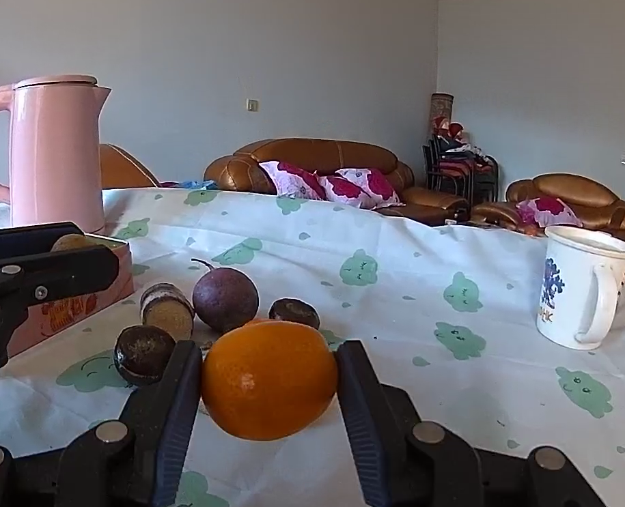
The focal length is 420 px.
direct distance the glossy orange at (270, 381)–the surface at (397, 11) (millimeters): 4691
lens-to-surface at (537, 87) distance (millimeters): 3679
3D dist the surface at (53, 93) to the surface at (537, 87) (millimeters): 4485
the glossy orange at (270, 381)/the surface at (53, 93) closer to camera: glossy orange at (270, 381)
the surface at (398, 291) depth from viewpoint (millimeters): 439
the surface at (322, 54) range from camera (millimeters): 3375
